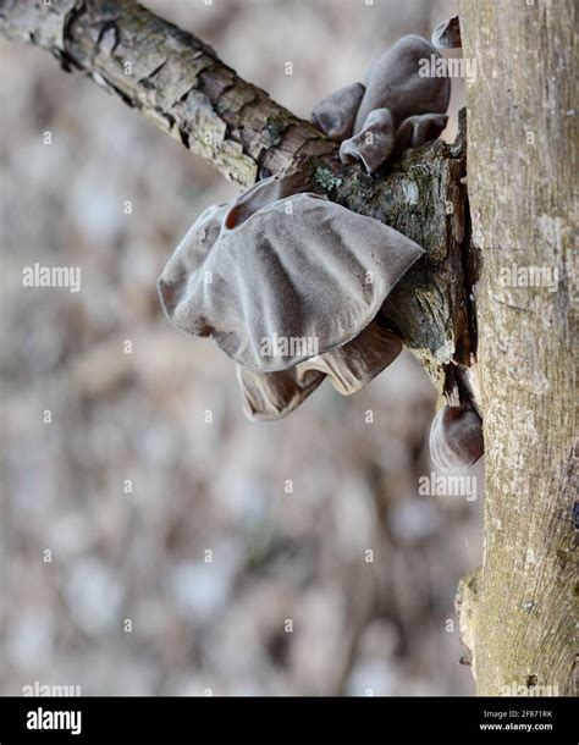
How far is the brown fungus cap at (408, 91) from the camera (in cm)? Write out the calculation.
Edges: (400, 39), (399, 126)
Real size ≈ 1.8 cm
Size in the image = √((400 - 399)² + (126 - 39)²) = 87 px
Focal length ≈ 2860 px
Depth = focal length × real size / size in the image = 2860 × 1.8 / 87 = 59.2 cm
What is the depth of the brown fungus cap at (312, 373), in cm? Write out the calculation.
Edges: (241, 397), (403, 346)
Real size ≈ 3.5 cm
Size in the image = √((403 - 241)² + (397 - 346)²) = 170 px
Depth = focal length × real size / size in the image = 2860 × 3.5 / 170 = 58.9 cm
